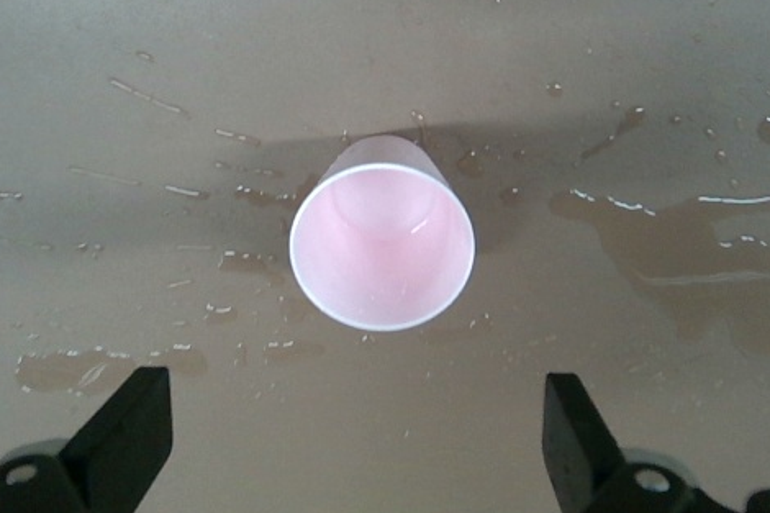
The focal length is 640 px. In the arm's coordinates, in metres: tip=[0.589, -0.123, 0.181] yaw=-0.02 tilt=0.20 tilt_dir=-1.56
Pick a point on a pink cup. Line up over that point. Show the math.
Pink cup: pixel (380, 233)
Spot straight below the gripper: (376, 187)
Offset right in the image ≈ 0.003 m
Offset up in the image ≈ -0.026 m
Image right, in the arm's axes = (cos(yaw), sin(yaw)) = (cos(-0.02), sin(-0.02)) = (1.000, -0.020)
Image up, in the arm's axes = (-sin(yaw), cos(yaw)) = (0.020, 1.000)
Move = offset right × image right + offset up × image up = 0.003 × (1.000, -0.020) + (-0.026) × (0.020, 1.000) = (0.002, -0.026) m
Goal = tip + move = (0.589, -0.123) + (0.002, -0.026) = (0.591, -0.149) m
Distance to move = √(0.002² + (-0.026)²) = 0.026 m
Lined up already (within 0.02 m)? 0.026 ≥ 0.02, so no
